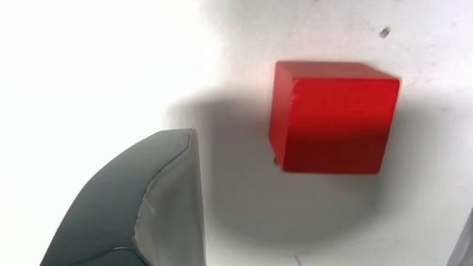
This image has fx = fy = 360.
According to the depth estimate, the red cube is 140 mm from the camera.
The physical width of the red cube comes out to 50 mm.
